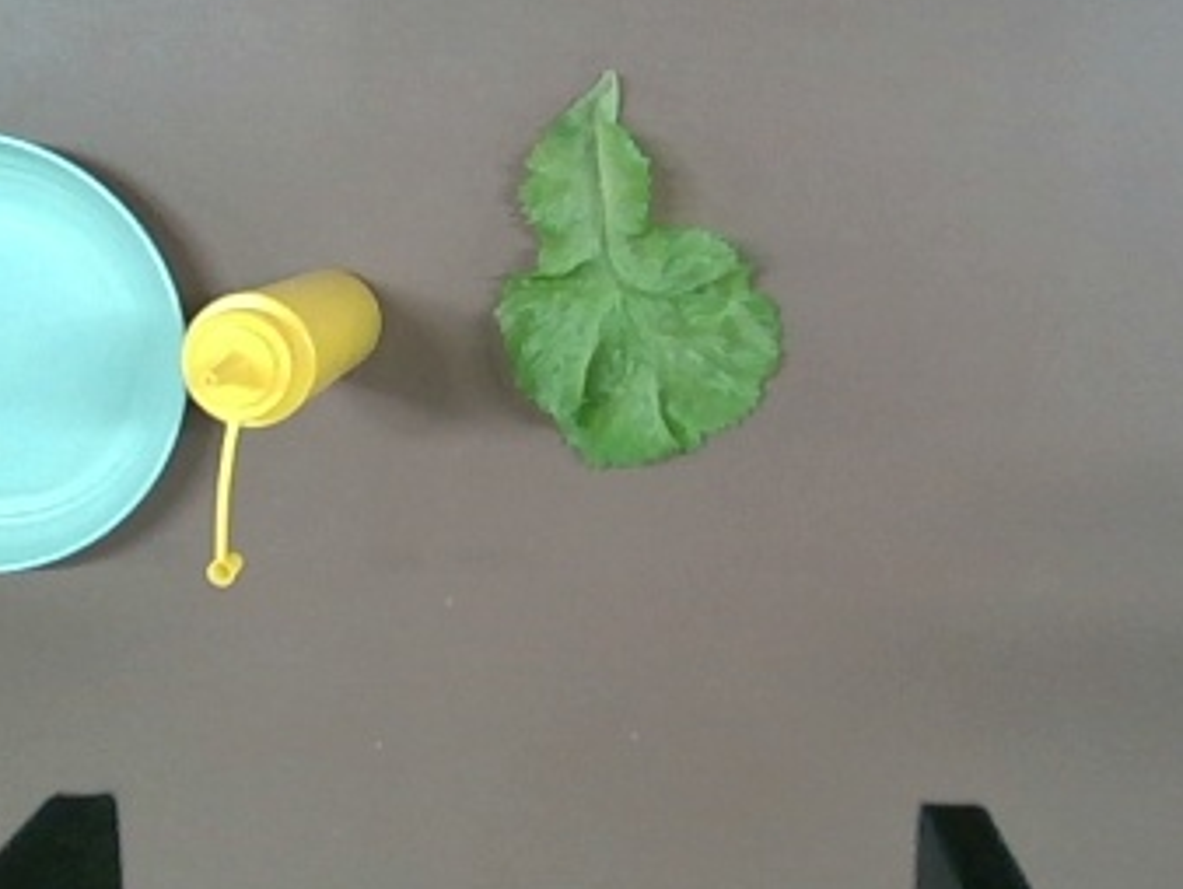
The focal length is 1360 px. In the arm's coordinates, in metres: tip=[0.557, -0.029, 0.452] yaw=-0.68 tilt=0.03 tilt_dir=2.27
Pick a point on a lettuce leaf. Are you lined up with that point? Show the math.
Lettuce leaf: pixel (638, 327)
Going straight down, the gripper lands at: (616, 367)
Offset right in the image ≈ 0.010 m
Offset up in the image ≈ 0.017 m
Image right, in the arm's axes = (cos(yaw), sin(yaw)) = (cos(-0.68), sin(-0.68)) = (0.778, -0.629)
Image up, in the arm's axes = (-sin(yaw), cos(yaw)) = (0.629, 0.778)
Move = offset right × image right + offset up × image up = 0.010 × (0.778, -0.629) + 0.017 × (0.629, 0.778) = (0.018, 0.007) m
New position = tip + move = (0.557, -0.029) + (0.018, 0.007) = (0.575, -0.022) m
Distance to move = √(0.018² + 0.007²) = 0.019 m
Lined up (within 0.02 m)? 0.019 < 0.02, so yes
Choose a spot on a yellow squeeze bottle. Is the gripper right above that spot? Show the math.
Yellow squeeze bottle: pixel (267, 351)
Going straight down, the gripper lands at: (616, 367)
Offset right in the image ≈ -0.116 m
Offset up in the image ≈ 0.024 m
Image right, in the arm's axes = (cos(yaw), sin(yaw)) = (cos(-0.68), sin(-0.68)) = (0.778, -0.629)
Image up, in the arm's axes = (-sin(yaw), cos(yaw)) = (0.629, 0.778)
Move = offset right × image right + offset up × image up = -0.116 × (0.778, -0.629) + 0.024 × (0.629, 0.778) = (-0.075, 0.092) m
New position = tip + move = (0.557, -0.029) + (-0.075, 0.092) = (0.482, 0.063) m
Distance to move = √((-0.075)² + 0.092²) = 0.119 m
Lined up (within 0.02 m)? 0.119 ≥ 0.02, so no
